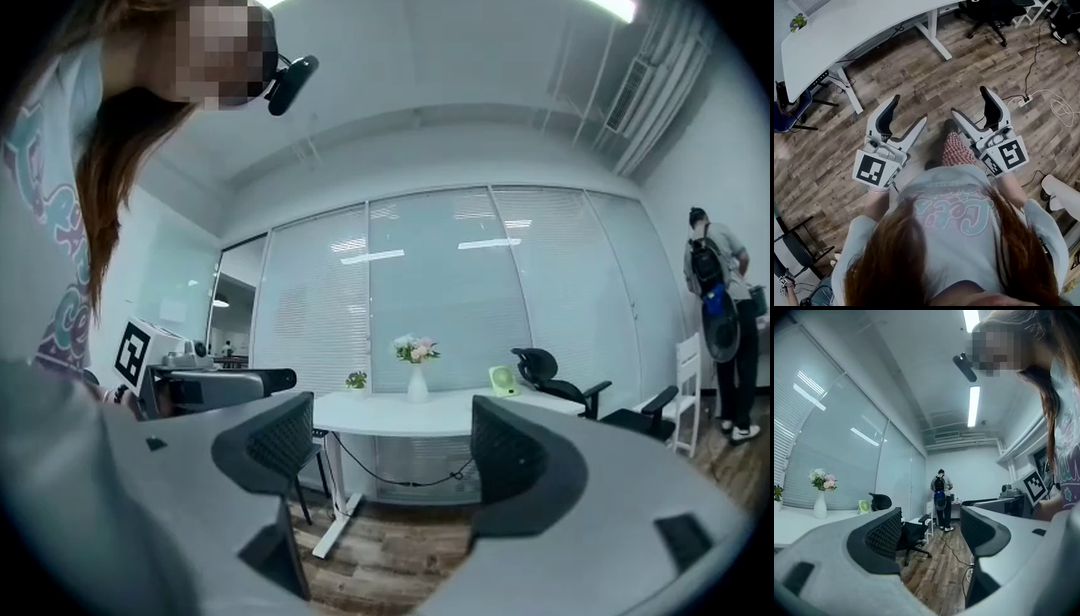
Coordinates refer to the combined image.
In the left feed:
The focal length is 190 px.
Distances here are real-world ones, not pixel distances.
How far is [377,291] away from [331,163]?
1775mm

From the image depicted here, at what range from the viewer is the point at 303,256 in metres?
1.600

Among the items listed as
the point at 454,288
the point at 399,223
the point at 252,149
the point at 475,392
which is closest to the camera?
the point at 475,392

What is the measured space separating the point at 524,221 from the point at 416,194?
0.926 meters

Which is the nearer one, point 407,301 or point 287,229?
point 407,301

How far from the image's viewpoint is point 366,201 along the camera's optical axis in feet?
5.154

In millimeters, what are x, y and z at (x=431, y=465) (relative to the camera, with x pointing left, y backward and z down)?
(-278, -938, 954)

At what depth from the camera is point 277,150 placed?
5.834 feet

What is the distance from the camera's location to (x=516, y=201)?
1.275 m

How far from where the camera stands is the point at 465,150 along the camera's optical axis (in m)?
1.507

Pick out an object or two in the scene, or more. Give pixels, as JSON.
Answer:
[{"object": "glass wall", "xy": [489, 245]}]

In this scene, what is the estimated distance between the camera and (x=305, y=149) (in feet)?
6.054

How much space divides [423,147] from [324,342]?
2.137 metres

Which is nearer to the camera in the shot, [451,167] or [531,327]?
[531,327]

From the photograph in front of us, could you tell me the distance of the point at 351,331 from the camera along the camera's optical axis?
4.312ft

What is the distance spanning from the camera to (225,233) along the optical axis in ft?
6.683

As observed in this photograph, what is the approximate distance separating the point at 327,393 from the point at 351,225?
1.355 meters

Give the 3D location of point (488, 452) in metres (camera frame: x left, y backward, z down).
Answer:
(-0.044, -0.064, 0.062)
